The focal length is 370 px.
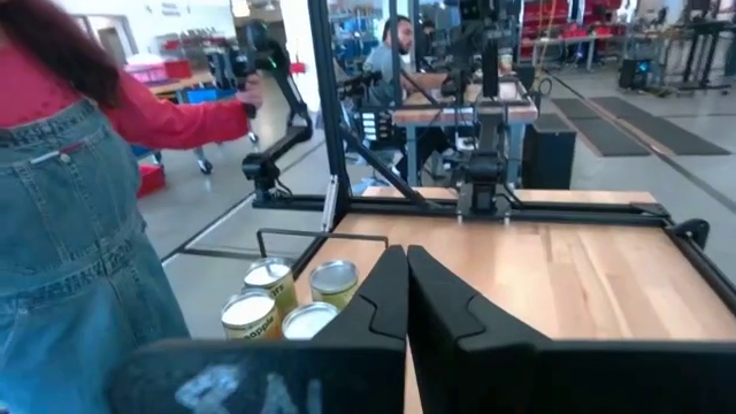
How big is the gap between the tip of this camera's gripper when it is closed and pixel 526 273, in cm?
65.6

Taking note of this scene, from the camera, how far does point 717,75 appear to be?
4816 millimetres

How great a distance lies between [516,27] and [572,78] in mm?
5973

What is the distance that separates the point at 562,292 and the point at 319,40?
715mm

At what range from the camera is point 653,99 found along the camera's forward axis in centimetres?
494.2

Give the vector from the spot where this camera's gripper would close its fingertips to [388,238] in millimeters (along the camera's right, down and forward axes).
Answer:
(34, 56, 722)

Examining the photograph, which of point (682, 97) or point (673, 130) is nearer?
point (673, 130)

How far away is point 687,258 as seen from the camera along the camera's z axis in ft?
2.231

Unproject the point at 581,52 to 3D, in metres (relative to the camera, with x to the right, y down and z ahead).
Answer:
(3.222, -2.307, 5.604)

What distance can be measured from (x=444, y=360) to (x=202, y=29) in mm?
5477

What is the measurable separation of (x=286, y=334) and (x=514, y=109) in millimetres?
1895

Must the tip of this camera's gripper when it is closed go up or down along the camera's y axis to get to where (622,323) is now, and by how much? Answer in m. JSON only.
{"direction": "down", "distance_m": 0.160}

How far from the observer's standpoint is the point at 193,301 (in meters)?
2.004

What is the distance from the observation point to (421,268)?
9.2cm

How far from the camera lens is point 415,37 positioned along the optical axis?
2.388 m

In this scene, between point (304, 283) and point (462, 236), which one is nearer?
point (304, 283)

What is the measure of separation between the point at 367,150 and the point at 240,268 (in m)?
1.631

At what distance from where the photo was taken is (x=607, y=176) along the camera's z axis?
2893 millimetres

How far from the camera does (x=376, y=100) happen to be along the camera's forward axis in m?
2.458

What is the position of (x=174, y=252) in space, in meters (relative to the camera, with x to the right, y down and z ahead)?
(-1.324, 0.324, 2.543)

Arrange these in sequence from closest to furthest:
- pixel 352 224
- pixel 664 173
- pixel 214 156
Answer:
pixel 352 224
pixel 664 173
pixel 214 156

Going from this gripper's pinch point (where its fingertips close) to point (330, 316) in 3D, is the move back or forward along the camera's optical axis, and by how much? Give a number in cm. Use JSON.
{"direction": "forward", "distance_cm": 31.9}

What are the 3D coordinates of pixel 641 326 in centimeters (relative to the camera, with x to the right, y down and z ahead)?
(40.6, 18.0, 55.0)

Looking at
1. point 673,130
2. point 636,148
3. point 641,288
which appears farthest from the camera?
point 673,130

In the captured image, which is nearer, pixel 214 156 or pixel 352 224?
pixel 352 224

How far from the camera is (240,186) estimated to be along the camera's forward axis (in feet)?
11.936
